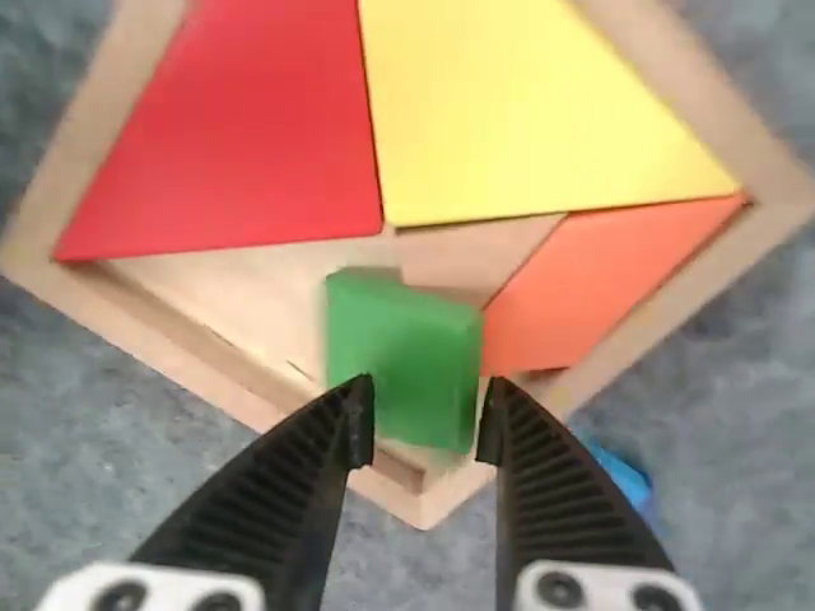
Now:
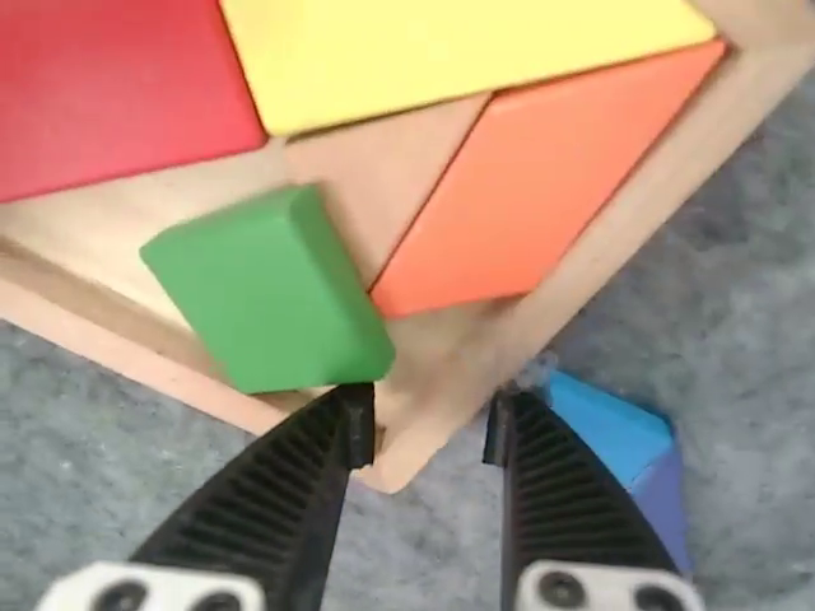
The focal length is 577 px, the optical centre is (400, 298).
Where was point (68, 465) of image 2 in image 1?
[107, 468]
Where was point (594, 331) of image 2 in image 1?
[599, 396]
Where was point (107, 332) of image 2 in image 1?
[194, 354]
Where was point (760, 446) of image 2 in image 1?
[717, 505]
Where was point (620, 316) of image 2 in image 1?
[623, 386]
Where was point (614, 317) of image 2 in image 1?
[617, 387]
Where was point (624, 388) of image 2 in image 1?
[616, 446]
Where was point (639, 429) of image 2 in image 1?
[627, 482]
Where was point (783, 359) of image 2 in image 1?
[744, 435]
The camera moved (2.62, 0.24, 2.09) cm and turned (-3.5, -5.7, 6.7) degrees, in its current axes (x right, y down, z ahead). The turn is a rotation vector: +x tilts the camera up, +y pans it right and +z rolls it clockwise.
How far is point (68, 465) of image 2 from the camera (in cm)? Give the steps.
Same point in image 1: (107, 468)
Lens distortion: small
With the camera's turn undone = (107, 468) rotated by (3.5, 5.7, -6.7) degrees = (198, 452)
Shift in x = 198 - 68 = 130 px
Pixels from centre = 198 - 400 = -202 px
Depth = (focal length · move right - pixels from centre · move ahead) / shift = (577 · 2.62 - (-202) · 2.09) / 130 = (1511.74 - (-422.18)) / 130 = 1933.92 / 130 = 14.9 cm
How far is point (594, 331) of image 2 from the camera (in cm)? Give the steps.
Same point in image 1: (599, 396)
Lens distortion: small
With the camera's turn undone = (599, 396) rotated by (3.5, 5.7, -6.7) degrees = (672, 335)
Shift in x = 672 - 594 = 78 px
Pixels from centre = 672 - 400 = 272 px
Depth = (focal length · move right - pixels from centre · move ahead) / shift = (577 · 2.62 - 272 · 2.09) / 78 = (1511.74 - 568.48) / 78 = 943.26 / 78 = 12.1 cm
